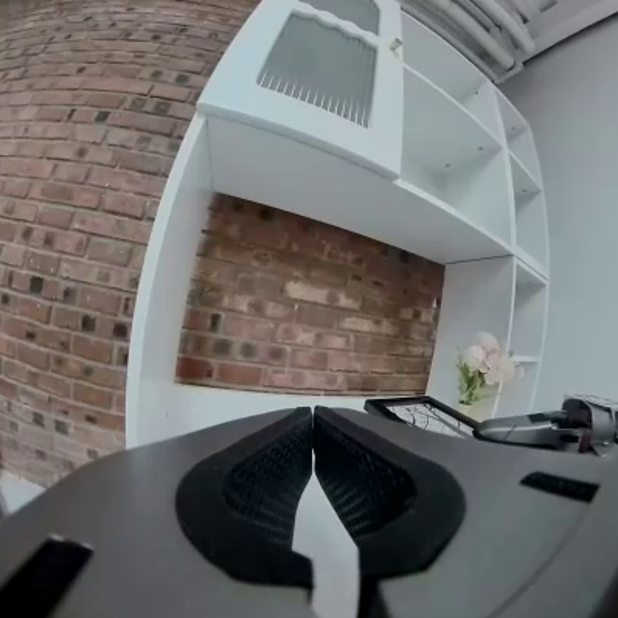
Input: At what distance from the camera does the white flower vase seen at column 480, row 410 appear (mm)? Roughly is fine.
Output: 465 mm
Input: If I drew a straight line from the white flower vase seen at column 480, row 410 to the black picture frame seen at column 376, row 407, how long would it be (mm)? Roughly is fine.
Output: 424 mm
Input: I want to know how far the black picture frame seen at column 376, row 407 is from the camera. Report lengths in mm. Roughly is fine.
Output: 260 mm
